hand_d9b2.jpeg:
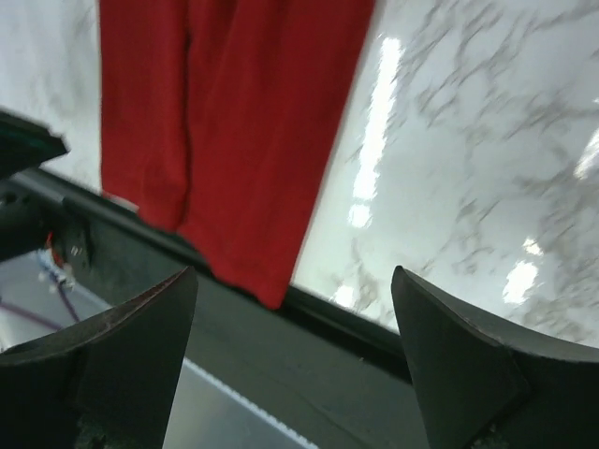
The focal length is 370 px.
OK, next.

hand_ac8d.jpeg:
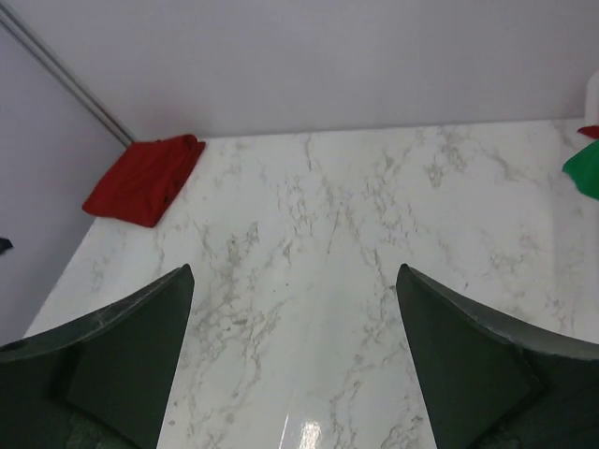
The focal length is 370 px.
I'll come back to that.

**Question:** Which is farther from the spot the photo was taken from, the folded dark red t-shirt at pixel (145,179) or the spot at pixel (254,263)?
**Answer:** the folded dark red t-shirt at pixel (145,179)

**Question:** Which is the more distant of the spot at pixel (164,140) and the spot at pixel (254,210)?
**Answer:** the spot at pixel (164,140)

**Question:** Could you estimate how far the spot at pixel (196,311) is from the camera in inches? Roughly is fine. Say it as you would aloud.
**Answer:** twenty-four inches

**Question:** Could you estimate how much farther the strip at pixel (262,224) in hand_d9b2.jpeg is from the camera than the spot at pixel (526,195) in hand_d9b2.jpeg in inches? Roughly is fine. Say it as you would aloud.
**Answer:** four inches

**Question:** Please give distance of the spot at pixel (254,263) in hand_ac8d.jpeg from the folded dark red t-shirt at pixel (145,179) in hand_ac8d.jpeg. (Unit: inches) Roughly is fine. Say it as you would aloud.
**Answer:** thirteen inches

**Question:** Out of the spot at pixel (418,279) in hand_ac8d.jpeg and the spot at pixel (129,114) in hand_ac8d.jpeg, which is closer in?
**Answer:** the spot at pixel (418,279) in hand_ac8d.jpeg

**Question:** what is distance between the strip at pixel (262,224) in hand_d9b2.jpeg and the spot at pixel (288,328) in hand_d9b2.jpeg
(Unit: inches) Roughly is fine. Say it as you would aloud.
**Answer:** three inches

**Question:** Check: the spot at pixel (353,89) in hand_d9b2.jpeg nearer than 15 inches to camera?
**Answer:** yes

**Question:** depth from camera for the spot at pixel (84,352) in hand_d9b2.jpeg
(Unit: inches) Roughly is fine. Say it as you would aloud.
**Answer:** three inches

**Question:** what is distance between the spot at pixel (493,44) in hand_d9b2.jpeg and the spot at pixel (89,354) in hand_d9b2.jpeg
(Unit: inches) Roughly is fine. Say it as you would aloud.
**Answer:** seven inches

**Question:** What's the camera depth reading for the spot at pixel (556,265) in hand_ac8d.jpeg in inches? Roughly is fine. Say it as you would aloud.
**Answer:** eighteen inches

